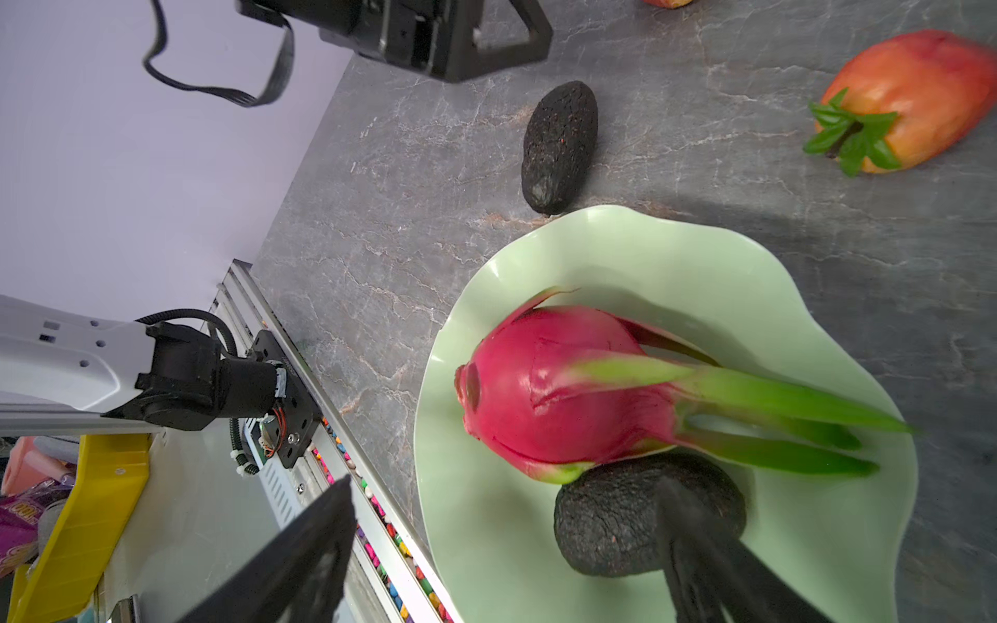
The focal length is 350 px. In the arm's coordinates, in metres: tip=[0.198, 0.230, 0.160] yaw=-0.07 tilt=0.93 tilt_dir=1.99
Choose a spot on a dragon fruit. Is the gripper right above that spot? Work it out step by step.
Dragon fruit: at (560, 400)
Spot straight below the gripper: (602, 466)
Gap right in the picture ≈ -0.007 m
Gap up in the picture ≈ 0.029 m
Picture right, in the arm's axes = (cos(yaw), sin(yaw)) = (cos(-0.07), sin(-0.07)) = (0.998, -0.070)
Picture up, in the arm's axes = (-sin(yaw), cos(yaw)) = (0.070, 0.998)
Move = gap right × picture right + gap up × picture up = -0.007 × (0.998, -0.070) + 0.029 × (0.070, 0.998) = (-0.005, 0.029) m
Target = tip + move = (0.198, 0.230) + (-0.005, 0.029) = (0.193, 0.259) m
Distance to move = √((-0.005)² + 0.029²) = 0.029 m
Lined up (within 0.02 m)? 0.029 ≥ 0.02, so no
